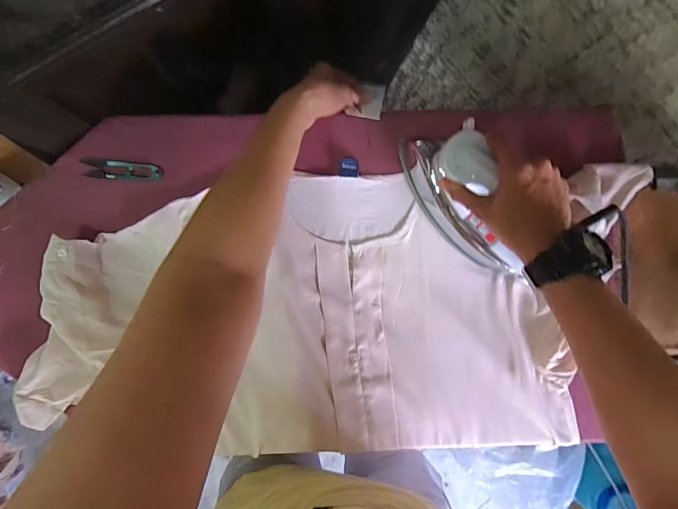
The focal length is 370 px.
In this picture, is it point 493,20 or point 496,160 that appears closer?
point 496,160

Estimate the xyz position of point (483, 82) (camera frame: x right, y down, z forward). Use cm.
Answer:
(31.7, -37.8, 83.3)

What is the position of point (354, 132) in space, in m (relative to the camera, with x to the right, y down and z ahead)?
(0.019, -0.159, 0.484)

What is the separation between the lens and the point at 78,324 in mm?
439

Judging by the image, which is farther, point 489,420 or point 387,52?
point 387,52

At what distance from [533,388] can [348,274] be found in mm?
300

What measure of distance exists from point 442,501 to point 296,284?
398mm

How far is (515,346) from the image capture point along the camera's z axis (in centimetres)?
51.1

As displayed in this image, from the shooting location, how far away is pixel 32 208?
1.541ft

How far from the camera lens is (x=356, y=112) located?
47.5 centimetres

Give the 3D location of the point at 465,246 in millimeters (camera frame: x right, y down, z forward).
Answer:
(165, -11, 486)

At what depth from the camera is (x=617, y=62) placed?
1.851 ft

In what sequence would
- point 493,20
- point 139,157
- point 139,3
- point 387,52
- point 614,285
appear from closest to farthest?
point 139,3, point 139,157, point 614,285, point 493,20, point 387,52

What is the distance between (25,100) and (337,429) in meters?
0.521

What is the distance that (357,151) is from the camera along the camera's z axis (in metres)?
0.491

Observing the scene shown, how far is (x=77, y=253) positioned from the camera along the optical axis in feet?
1.423

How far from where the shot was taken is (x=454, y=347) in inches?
20.04

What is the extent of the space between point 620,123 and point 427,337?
480mm

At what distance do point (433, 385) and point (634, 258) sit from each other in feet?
1.174

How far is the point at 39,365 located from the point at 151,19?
456 mm

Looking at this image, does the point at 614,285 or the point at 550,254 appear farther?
the point at 614,285

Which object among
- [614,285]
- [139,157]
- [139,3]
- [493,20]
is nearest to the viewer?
[139,3]

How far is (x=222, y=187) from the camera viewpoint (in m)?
0.306
